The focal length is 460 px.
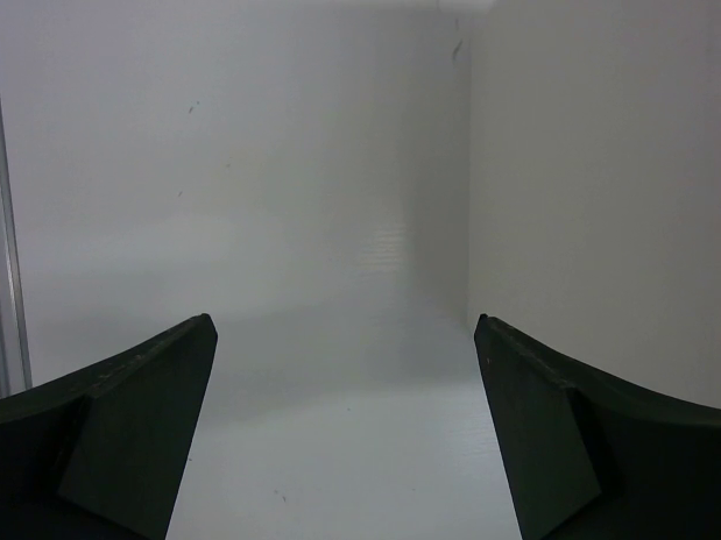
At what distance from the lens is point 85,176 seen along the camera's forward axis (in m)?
0.340

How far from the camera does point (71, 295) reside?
34.1 centimetres

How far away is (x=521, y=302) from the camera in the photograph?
0.273 m

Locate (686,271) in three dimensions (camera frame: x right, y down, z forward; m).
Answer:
(0.106, 0.001, 0.146)

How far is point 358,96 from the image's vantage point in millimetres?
355

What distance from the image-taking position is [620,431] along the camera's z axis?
66mm

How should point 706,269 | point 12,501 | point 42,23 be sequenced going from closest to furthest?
1. point 12,501
2. point 706,269
3. point 42,23

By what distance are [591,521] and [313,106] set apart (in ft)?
1.089

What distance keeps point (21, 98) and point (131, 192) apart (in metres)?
0.104

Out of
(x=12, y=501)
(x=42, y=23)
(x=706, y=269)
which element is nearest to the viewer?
(x=12, y=501)

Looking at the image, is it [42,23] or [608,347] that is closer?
[608,347]

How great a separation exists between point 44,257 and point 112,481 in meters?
0.314

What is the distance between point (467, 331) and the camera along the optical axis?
14.32 inches

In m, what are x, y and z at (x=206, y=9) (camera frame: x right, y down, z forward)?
(-0.117, -0.198, 0.345)

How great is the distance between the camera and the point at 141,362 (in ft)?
0.341

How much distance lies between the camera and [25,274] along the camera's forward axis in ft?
1.110

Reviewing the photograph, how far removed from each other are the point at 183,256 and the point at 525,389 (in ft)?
0.981

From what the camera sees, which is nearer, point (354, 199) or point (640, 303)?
point (640, 303)

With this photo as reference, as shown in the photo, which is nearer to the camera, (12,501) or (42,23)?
(12,501)

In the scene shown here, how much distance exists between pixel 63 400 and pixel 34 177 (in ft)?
1.087

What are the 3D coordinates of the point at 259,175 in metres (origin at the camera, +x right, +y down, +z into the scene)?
(-0.077, -0.073, 0.350)

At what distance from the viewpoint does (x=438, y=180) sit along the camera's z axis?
0.360 m

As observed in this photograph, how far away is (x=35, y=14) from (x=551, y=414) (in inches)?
16.95
